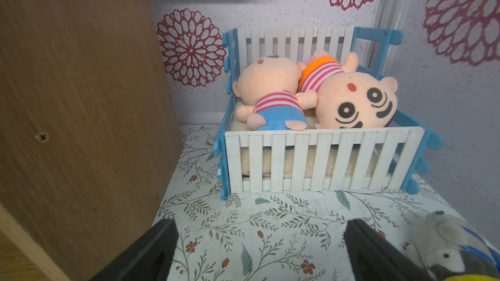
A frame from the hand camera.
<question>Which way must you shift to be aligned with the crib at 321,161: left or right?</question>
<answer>Right</answer>
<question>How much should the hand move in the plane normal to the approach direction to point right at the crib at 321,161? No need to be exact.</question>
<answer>Right by 9 centimetres, down by 7 centimetres</answer>
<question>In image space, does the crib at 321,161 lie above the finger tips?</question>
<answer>Yes</answer>
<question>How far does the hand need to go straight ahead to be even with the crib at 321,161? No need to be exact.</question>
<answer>16 centimetres</answer>
